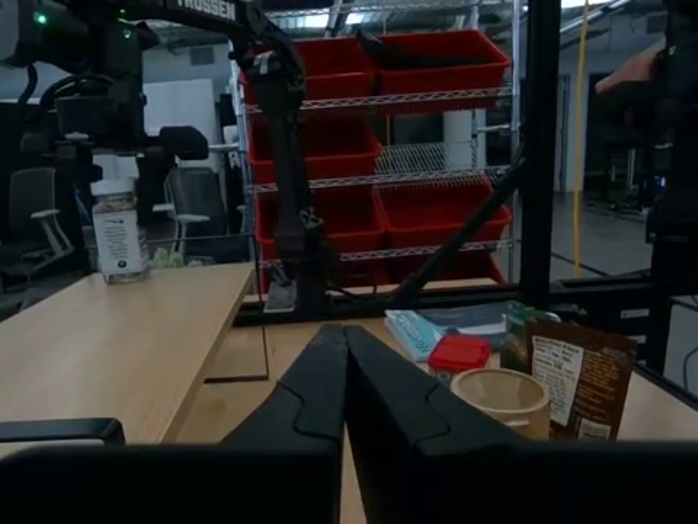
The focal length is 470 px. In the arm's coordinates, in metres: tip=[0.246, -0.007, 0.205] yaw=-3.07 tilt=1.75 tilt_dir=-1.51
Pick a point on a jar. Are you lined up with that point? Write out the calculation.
Jar: at (119, 235)
Going straight down, the gripper lands: below the picture
Offset right in the picture ~ -0.204 m
Offset up in the picture ~ 0.379 m
Picture right, in the arm's axes = (cos(yaw), sin(yaw)) = (cos(-3.07), sin(-3.07)) = (-0.997, -0.072)
Picture up, in the arm's axes = (-sin(yaw), cos(yaw)) = (0.072, -0.997)
Move = offset right * picture right + offset up * picture up = -0.204 * (-0.997, -0.072) + 0.379 * (0.072, -0.997) = (0.231, -0.363) m
New position = tip + move = (0.246, -0.007) + (0.231, -0.363) = (0.477, -0.370) m
Distance to move = sqrt(0.231**2 + (-0.363)**2) = 0.430 m
Lined up (within 0.02 m)? 0.430 >= 0.02, so no
